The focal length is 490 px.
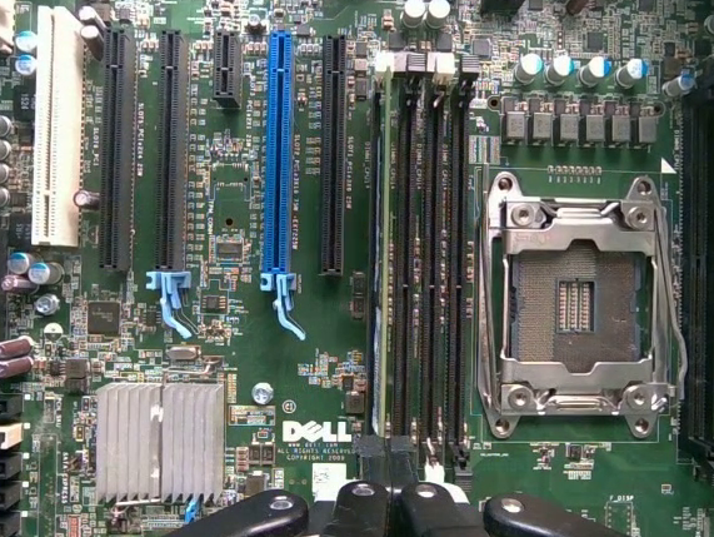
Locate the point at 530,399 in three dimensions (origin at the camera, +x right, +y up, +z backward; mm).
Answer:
(67, -51, -189)

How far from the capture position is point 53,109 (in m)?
0.179

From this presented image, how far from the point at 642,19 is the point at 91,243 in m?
0.238

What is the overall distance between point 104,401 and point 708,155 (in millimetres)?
256

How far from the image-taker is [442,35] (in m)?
0.195

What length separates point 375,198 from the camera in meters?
0.192

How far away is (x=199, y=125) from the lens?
0.193 m

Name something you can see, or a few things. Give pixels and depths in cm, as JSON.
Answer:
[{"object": "metal-framed socket", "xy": [580, 304], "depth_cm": 19.3}]

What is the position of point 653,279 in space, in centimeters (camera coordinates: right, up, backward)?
(11.7, -0.4, -19.3)

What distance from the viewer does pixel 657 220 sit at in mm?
193

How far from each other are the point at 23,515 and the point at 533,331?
21.0cm

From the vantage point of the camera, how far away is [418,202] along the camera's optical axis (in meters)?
0.193

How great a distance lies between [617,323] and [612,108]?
87mm

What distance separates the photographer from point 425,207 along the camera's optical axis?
19.2 cm

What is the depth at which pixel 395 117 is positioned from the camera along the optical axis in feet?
0.631
